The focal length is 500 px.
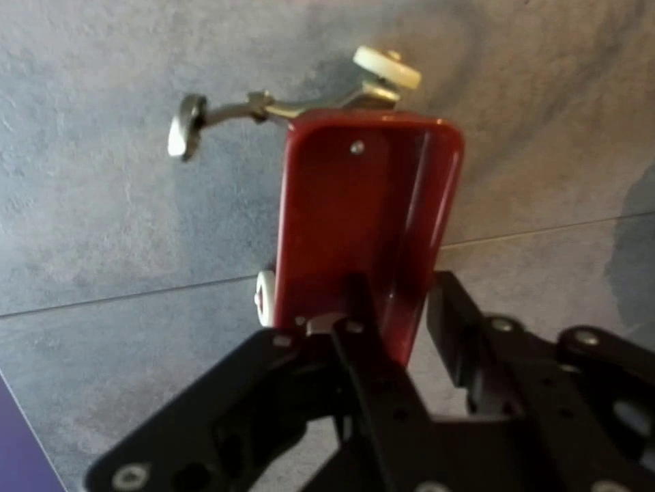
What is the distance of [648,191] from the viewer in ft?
0.69

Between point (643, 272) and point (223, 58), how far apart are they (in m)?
0.21

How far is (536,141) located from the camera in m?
0.19

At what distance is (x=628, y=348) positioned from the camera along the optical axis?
119 millimetres

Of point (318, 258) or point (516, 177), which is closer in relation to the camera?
point (318, 258)

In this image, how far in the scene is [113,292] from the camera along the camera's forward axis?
0.18 metres

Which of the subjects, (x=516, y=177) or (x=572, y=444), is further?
(x=516, y=177)

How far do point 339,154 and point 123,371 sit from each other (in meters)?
0.13

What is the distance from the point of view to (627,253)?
227 millimetres

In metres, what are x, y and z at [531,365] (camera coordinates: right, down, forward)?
(0.042, 0.025, 0.104)

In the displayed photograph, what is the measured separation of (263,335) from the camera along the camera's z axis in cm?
12.0

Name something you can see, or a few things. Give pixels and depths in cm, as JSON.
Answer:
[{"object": "bent metal handle", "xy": [237, 110], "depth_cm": 15.3}, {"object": "red wagon", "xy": [347, 198], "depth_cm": 15.2}]

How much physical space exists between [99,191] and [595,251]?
0.659 ft

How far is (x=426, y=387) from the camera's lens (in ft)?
0.80

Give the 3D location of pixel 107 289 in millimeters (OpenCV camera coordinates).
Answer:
(-80, 16, 180)

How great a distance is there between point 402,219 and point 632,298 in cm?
15.1

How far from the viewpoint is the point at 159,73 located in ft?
0.48
